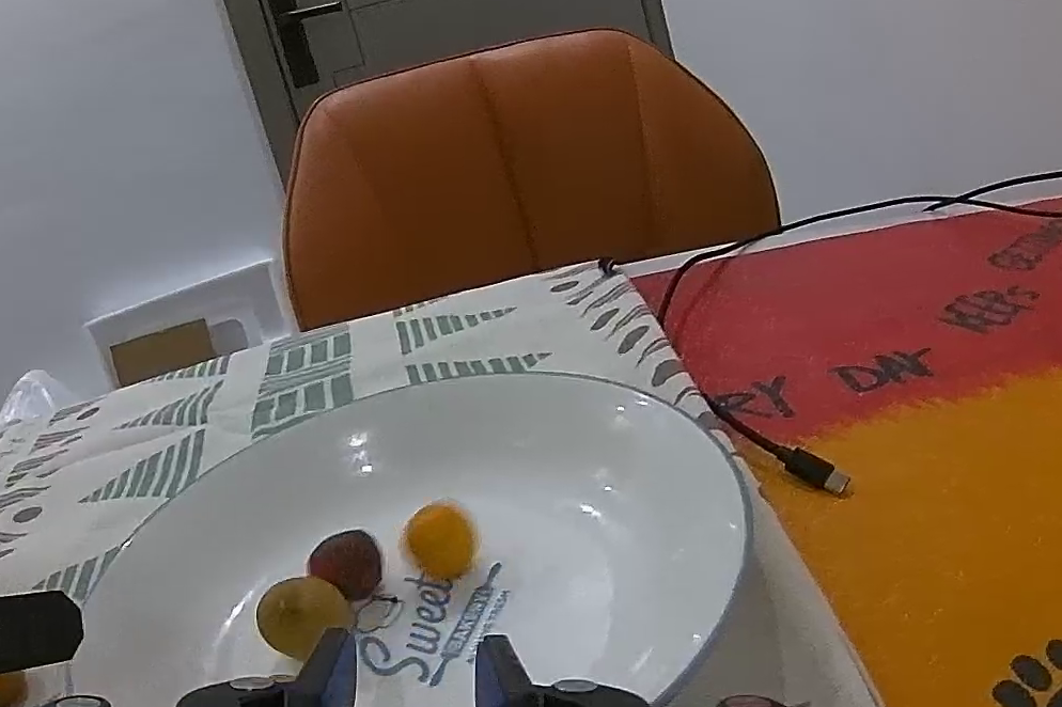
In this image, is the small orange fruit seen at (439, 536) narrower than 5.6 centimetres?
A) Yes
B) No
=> A)
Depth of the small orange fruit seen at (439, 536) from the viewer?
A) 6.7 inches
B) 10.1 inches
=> B)
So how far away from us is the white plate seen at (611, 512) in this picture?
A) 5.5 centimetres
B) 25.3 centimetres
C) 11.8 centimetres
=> B)
